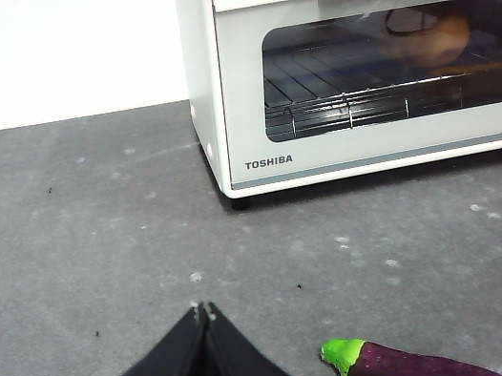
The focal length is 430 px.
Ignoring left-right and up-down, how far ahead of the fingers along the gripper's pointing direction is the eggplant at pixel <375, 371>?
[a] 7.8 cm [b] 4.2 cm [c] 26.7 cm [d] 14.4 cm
[a] 7.8 cm
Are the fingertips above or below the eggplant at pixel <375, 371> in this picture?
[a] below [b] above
[b] above
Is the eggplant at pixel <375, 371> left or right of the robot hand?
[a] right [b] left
[a] right
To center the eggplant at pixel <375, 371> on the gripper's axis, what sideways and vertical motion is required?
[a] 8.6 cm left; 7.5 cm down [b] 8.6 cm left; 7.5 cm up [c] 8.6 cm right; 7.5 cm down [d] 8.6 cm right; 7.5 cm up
[c] 8.6 cm right; 7.5 cm down
